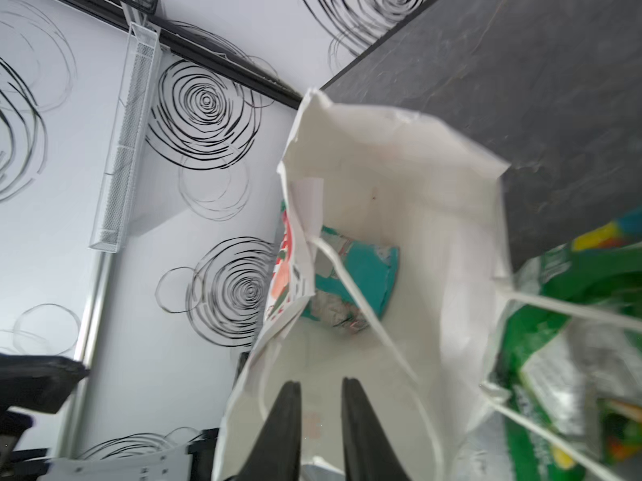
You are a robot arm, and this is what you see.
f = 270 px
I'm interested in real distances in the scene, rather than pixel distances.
straight-line distance point 39,140 to point 99,156:
10.5 cm
depth at point 65,465:
40.2 cm
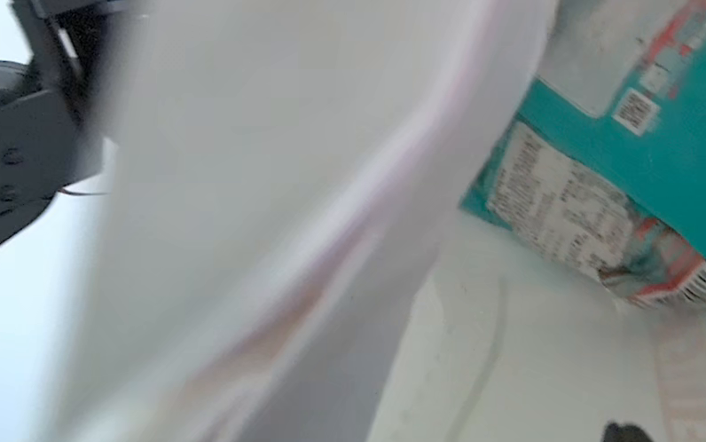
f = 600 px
straight-line distance point 632,111 to point 666,48:
2.4 cm
depth at point 631,176:
19.0 cm
